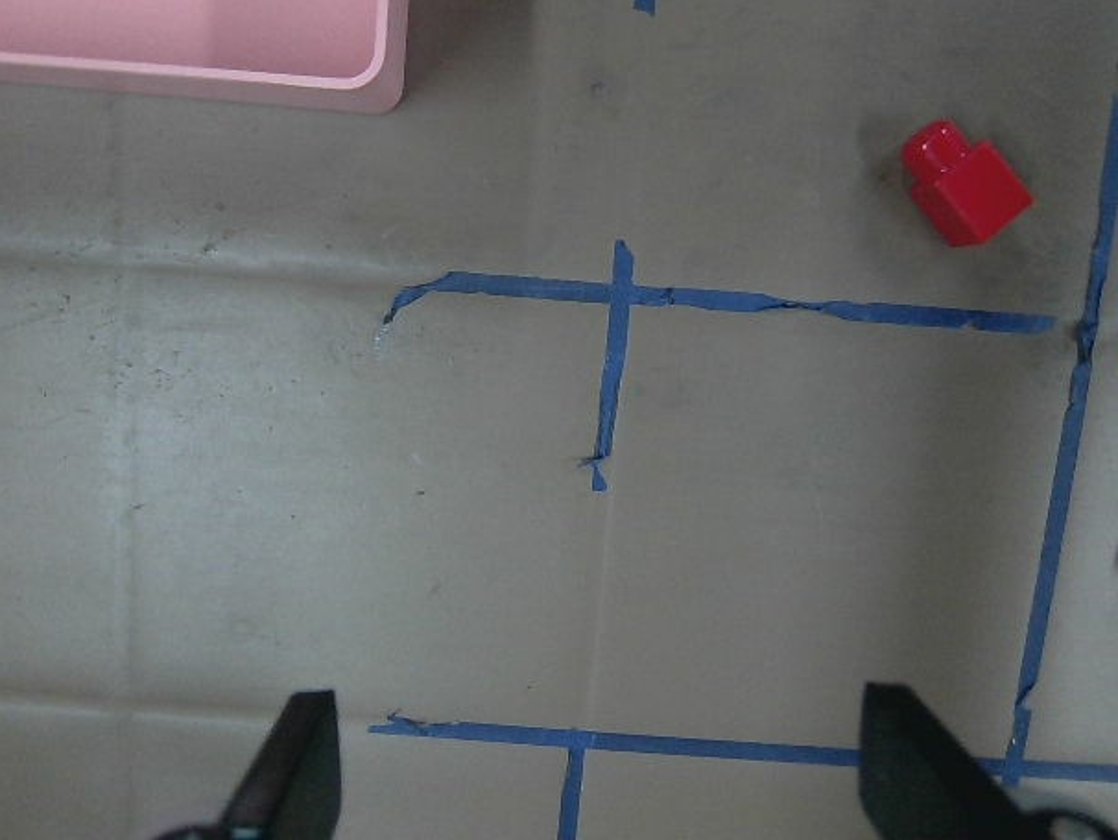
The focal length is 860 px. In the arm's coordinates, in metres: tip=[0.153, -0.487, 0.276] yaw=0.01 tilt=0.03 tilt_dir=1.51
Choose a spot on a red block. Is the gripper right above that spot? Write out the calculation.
Red block: pixel (967, 192)
Where the gripper would land: (555, 465)
Offset right in the picture ≈ 0.191 m
Offset up in the picture ≈ 0.130 m
Picture right, in the arm's axes = (cos(yaw), sin(yaw)) = (cos(0.01), sin(0.01)) = (1.000, 0.010)
Picture up, in the arm's axes = (-sin(yaw), cos(yaw)) = (-0.010, 1.000)
Move = offset right × picture right + offset up × picture up = 0.191 × (1.000, 0.010) + 0.130 × (-0.010, 1.000) = (0.190, 0.132) m
Goal = tip + move = (0.153, -0.487) + (0.190, 0.132) = (0.343, -0.355) m
Length of the move = √(0.190² + 0.132²) = 0.231 m
Lined up (within 0.02 m)? 0.231 ≥ 0.02, so no
